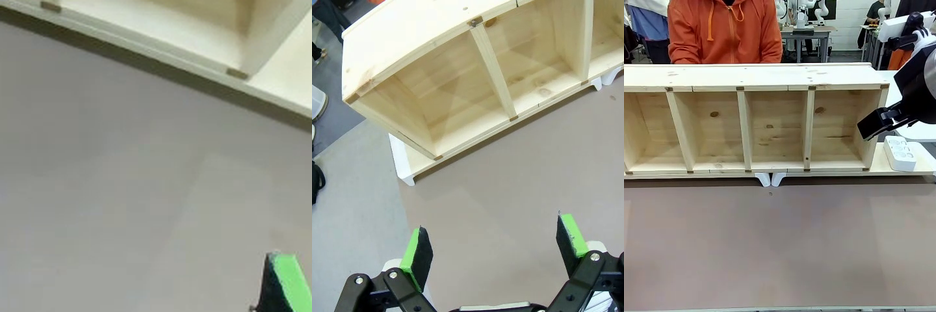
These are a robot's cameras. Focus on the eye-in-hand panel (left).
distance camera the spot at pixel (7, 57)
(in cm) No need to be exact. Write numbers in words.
Fifty-three centimetres

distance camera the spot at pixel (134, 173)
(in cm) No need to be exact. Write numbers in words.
Fifty-two centimetres

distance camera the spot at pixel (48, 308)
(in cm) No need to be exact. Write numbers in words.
Forty-six centimetres

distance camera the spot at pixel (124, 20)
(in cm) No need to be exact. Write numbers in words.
Forty-nine centimetres

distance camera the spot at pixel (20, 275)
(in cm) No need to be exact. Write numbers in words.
Forty-seven centimetres

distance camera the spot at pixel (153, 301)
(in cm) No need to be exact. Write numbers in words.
Forty-nine centimetres

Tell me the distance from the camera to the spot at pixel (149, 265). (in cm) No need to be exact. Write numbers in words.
Fifty centimetres

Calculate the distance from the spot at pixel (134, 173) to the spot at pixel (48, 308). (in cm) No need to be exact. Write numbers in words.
Fifteen centimetres

